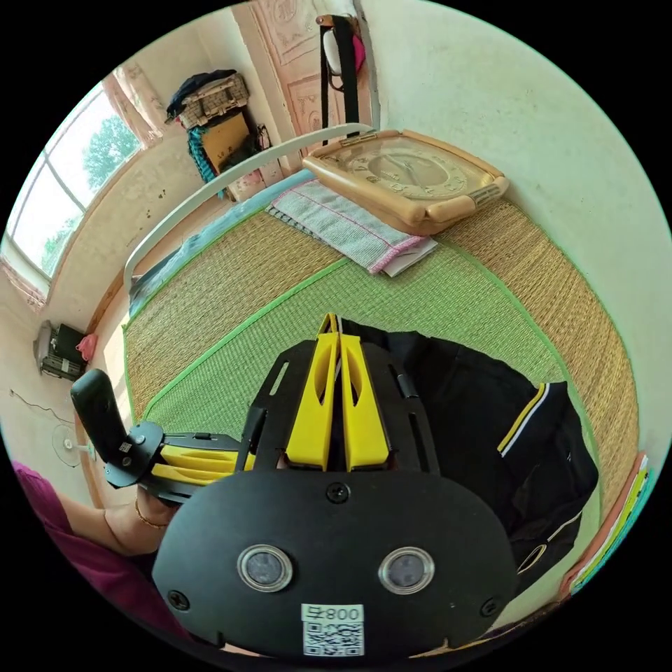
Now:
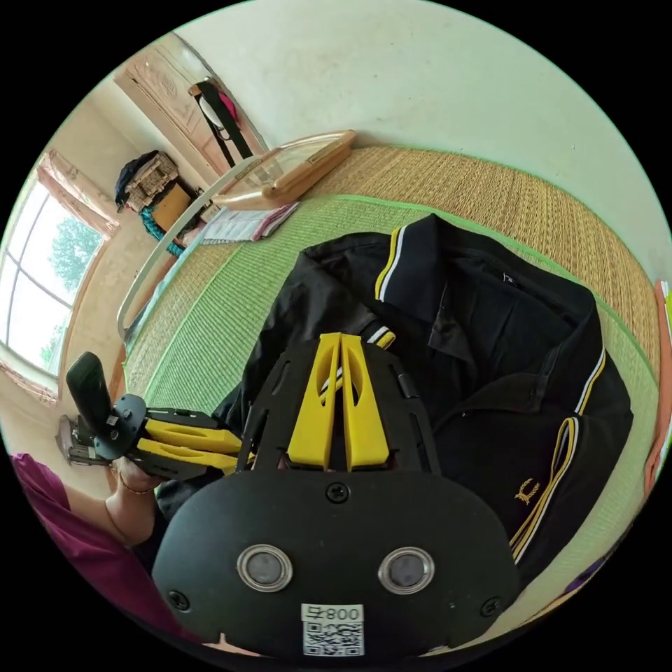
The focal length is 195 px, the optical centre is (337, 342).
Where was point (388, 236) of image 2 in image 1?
[530, 389]
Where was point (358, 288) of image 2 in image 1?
[489, 435]
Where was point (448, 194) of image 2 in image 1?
[571, 340]
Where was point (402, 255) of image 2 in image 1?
[532, 419]
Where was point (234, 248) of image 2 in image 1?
[331, 259]
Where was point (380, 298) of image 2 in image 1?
[501, 454]
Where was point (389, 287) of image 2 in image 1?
[512, 448]
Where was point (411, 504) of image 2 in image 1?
on the gripper
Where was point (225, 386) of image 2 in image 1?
hidden
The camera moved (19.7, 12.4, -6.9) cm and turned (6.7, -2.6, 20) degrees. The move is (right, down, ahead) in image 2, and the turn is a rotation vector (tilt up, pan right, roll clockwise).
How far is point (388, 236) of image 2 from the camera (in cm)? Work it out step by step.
Same point in image 1: (530, 389)
Lens distortion: too large to triangulate
Depth ≈ 22.4 cm
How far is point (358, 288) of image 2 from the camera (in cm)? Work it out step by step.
Same point in image 1: (489, 435)
Lens distortion: too large to triangulate
Depth ≈ 22.7 cm
